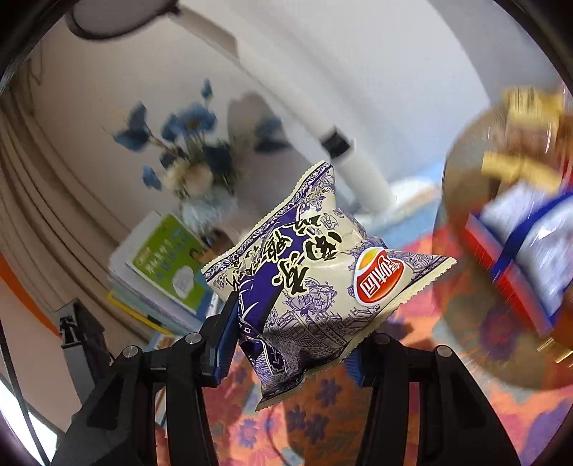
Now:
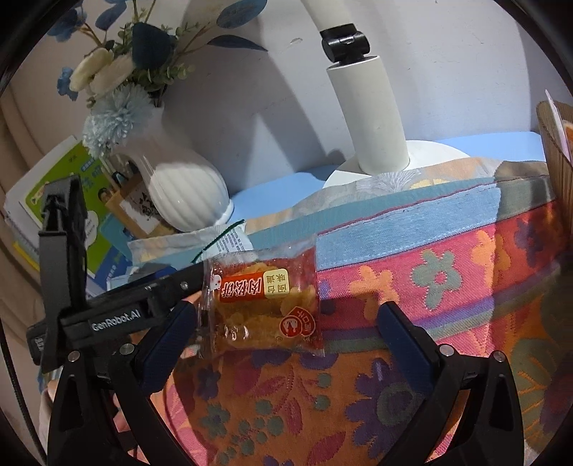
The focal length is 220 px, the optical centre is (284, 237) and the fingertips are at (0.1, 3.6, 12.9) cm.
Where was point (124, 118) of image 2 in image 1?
[216, 208]
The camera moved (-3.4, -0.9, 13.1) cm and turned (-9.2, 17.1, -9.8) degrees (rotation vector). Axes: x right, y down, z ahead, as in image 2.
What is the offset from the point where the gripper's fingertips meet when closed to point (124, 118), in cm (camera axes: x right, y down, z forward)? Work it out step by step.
Match in image 1: (216, 208)
Lens distortion: too large to triangulate
Depth ≈ 13.6 cm
Right of the camera ≈ -14.4 cm
Down from the camera ≈ -10.7 cm
Offset = (right, down, depth) − fingertips = (-14.4, -10.7, 13.6) − (0.1, 3.6, 12.9) = (-14.5, -14.3, 0.7) cm
If I closed now, would that point be between the fingertips? no
